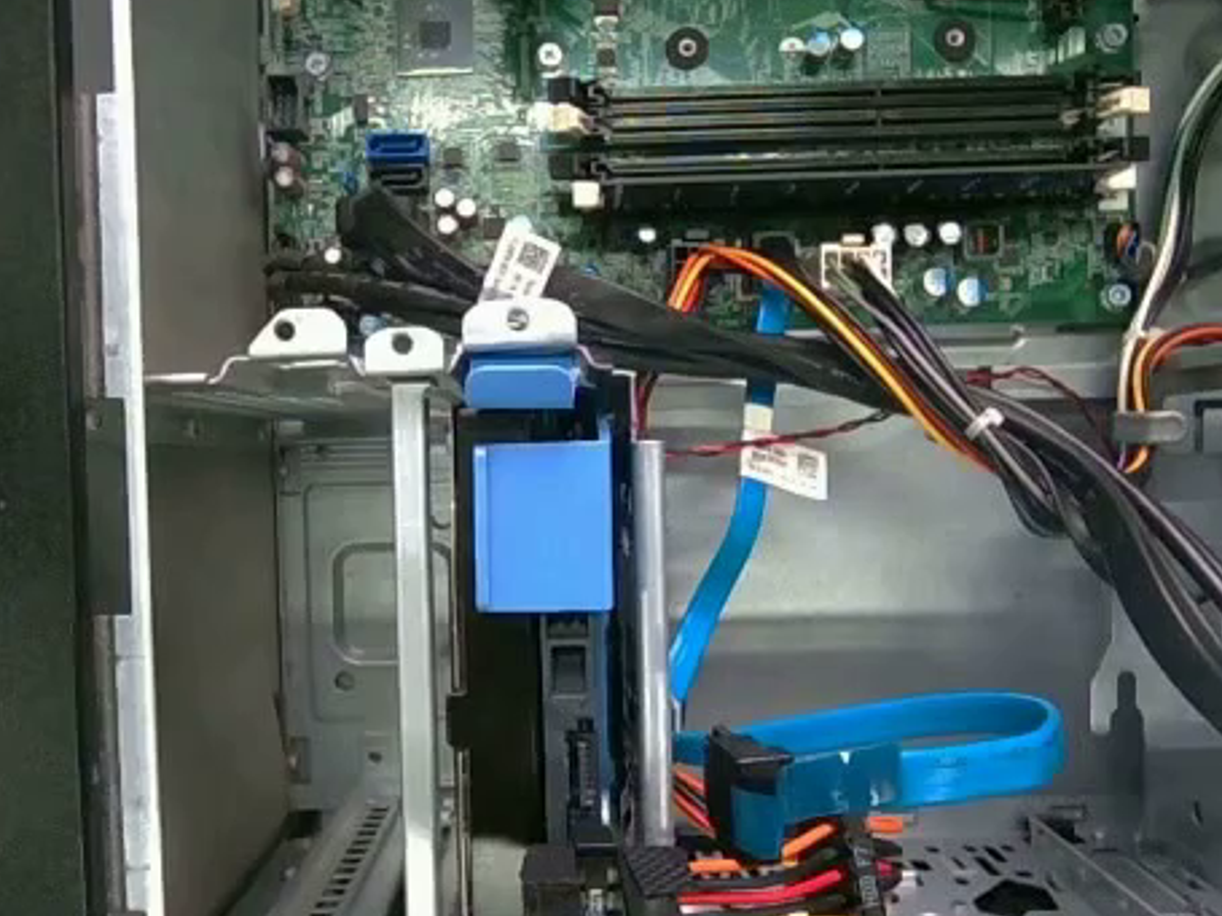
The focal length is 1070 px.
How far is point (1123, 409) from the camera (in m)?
0.285
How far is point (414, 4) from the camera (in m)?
0.303
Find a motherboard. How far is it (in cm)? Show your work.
Pixel: (648, 44)
Edge pixels: (267, 77), (1134, 77)
Size in pixels = 1134 - 267 = 867 px
Real size ≈ 23.9 cm
Depth = focal length · real size / size in pixels = 1070 · 23.9 / 867 = 29.5 cm
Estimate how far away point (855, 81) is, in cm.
29.3
